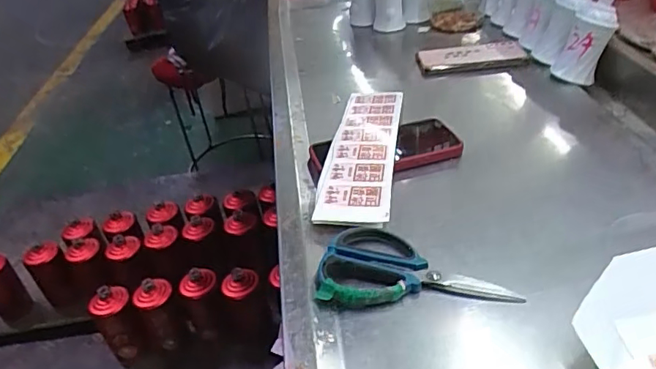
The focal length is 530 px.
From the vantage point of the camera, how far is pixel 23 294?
4.405 feet

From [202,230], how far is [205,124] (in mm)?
919

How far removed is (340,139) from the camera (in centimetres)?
65.2

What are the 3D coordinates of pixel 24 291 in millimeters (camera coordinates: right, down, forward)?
(-768, 270, 1353)

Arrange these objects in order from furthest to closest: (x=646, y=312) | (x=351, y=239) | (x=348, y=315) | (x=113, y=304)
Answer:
(x=113, y=304) → (x=351, y=239) → (x=348, y=315) → (x=646, y=312)

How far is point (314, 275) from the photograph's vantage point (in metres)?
0.47

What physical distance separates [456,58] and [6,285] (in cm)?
120.3

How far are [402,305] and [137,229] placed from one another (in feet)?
3.43

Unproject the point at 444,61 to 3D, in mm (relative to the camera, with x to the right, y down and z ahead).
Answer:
(190, -202, 877)

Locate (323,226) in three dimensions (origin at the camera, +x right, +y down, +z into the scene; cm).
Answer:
(-0.5, 4.1, 52.4)

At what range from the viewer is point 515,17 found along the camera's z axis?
0.96 m

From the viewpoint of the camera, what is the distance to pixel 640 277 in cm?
38.7

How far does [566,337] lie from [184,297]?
0.90 meters

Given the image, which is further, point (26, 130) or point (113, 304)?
point (26, 130)

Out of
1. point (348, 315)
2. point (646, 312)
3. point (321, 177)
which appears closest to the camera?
point (646, 312)

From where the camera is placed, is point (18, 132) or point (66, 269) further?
point (18, 132)

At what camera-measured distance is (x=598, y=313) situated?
14.79 inches

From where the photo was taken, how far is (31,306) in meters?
1.34

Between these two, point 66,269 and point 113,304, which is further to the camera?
point 66,269

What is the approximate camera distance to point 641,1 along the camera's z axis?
2.992ft

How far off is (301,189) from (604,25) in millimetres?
496

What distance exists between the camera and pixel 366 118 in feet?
2.32

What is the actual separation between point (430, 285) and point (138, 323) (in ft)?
2.82
